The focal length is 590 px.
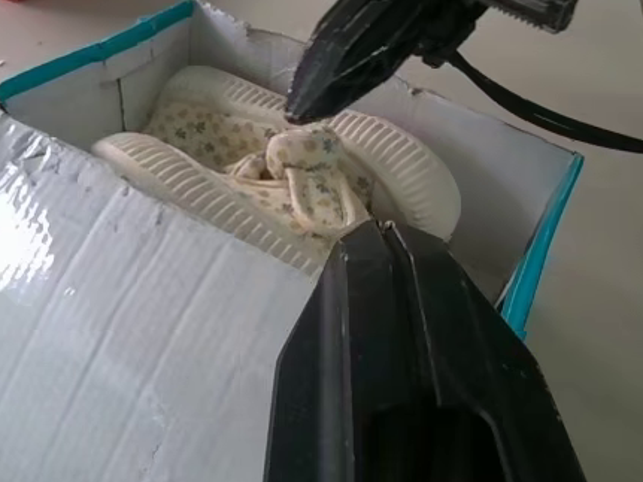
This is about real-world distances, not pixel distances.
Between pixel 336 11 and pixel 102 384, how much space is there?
14.9 cm

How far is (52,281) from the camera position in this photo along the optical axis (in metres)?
0.205

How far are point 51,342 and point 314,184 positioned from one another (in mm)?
113

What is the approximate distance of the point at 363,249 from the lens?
0.079 meters

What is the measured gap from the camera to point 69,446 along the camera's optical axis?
196 millimetres

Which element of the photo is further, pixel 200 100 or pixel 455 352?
pixel 200 100

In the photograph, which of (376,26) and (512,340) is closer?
(512,340)

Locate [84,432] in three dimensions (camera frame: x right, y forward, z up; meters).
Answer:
(-0.077, 0.195, -0.062)

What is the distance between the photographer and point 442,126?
0.279m

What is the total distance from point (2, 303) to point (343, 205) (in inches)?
5.15

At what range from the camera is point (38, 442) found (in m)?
0.199

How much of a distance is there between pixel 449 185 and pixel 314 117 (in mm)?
85

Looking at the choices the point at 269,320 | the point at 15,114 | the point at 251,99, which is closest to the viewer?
the point at 269,320

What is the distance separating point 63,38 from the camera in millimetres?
428

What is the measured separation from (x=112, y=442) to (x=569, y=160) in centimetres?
21.0

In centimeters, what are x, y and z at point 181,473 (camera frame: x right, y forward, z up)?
(-4.4, 18.6, -7.3)

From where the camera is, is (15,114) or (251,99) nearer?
(15,114)

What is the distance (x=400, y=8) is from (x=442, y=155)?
101 millimetres

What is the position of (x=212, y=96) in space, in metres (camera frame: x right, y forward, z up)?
(-0.054, 0.293, 0.073)

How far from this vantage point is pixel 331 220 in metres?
0.232

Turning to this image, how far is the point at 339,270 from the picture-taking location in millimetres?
76

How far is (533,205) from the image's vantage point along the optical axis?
26.9cm

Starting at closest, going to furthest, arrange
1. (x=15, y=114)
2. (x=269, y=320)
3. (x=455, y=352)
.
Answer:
(x=455, y=352), (x=269, y=320), (x=15, y=114)
